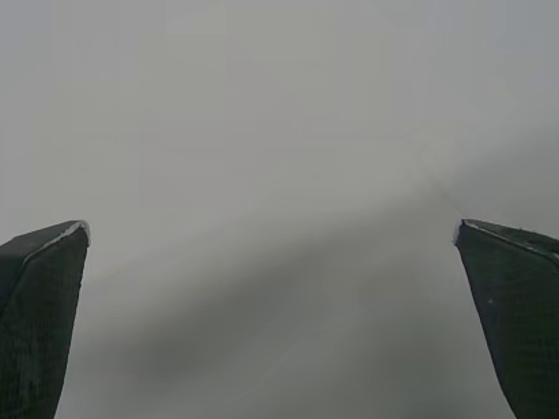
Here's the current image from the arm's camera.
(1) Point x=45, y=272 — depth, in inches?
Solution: ~3.0 in
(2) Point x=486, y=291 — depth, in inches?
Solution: ~3.7 in
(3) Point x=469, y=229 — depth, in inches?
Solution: ~3.9 in
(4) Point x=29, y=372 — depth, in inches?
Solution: ~2.7 in
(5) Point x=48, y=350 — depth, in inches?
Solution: ~3.0 in
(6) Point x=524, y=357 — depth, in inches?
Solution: ~3.3 in
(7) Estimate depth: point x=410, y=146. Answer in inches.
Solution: ~6.4 in
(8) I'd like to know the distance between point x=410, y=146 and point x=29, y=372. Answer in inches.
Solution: ~4.9 in
